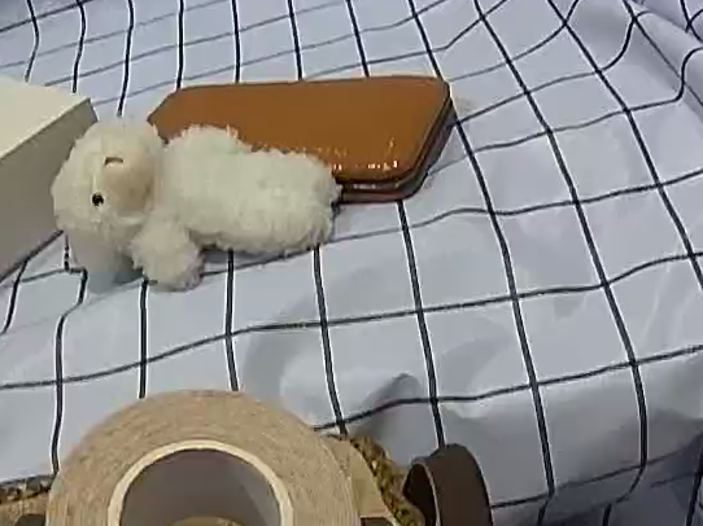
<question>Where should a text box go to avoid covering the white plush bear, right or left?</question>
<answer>right</answer>
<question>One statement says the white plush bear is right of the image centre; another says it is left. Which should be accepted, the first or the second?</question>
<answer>the second</answer>
